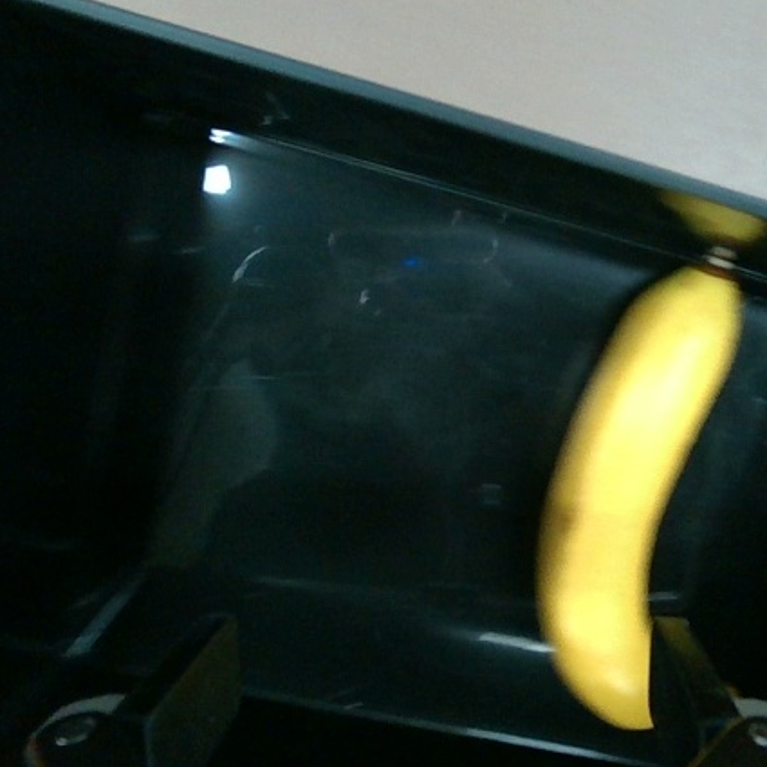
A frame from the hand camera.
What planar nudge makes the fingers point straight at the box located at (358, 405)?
left 3.9 centimeters, up 4.8 centimeters

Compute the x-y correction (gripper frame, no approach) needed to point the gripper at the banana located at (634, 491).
right 6.1 centimeters, up 2.1 centimeters

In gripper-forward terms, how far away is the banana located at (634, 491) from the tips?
7.8 centimeters

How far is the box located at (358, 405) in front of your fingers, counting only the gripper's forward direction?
10.7 centimeters

